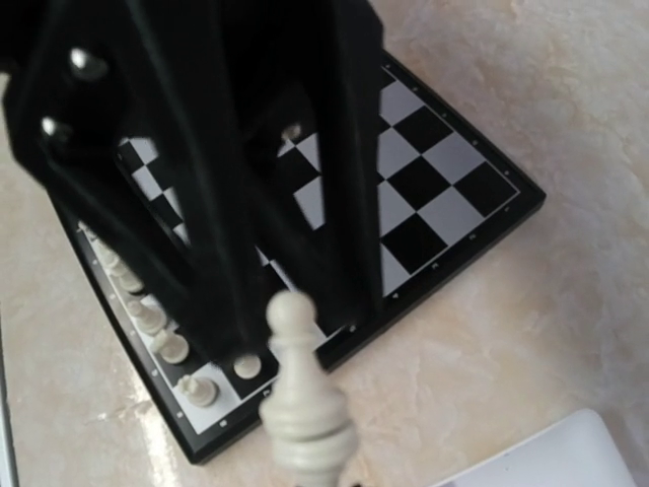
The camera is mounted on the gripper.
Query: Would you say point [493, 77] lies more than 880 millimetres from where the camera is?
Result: No.
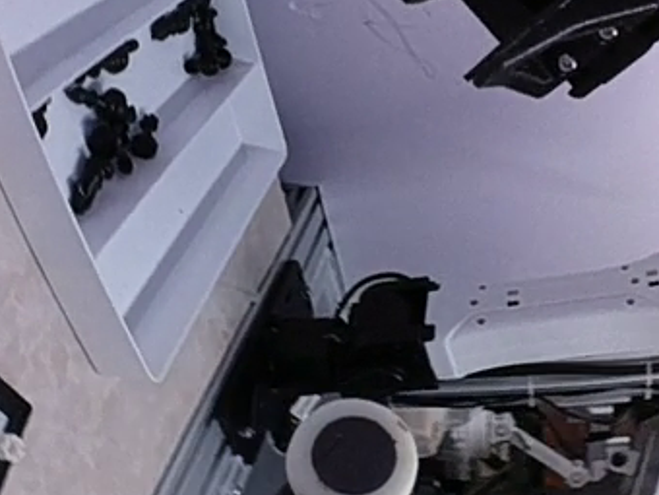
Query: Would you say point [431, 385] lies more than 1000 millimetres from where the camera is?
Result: No.
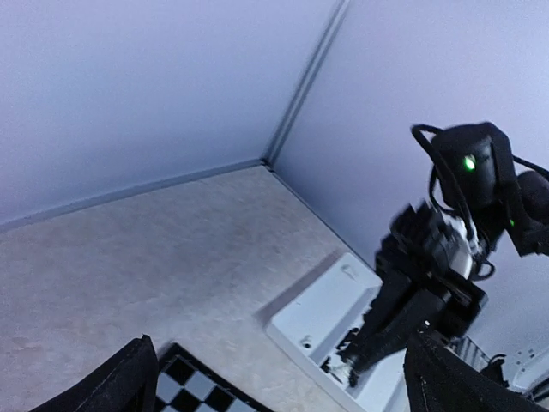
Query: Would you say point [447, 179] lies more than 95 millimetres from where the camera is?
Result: Yes.
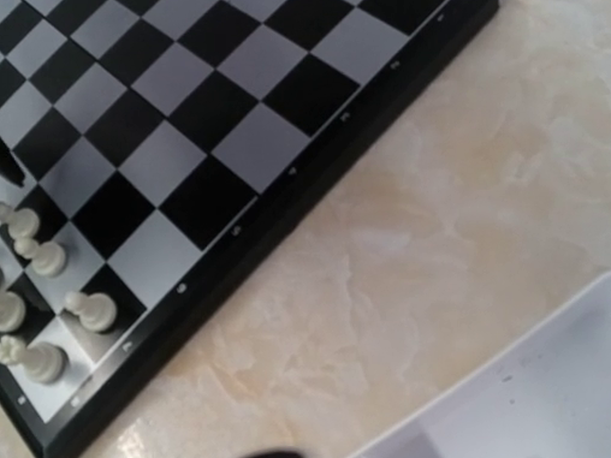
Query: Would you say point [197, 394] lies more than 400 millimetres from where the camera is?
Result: No.
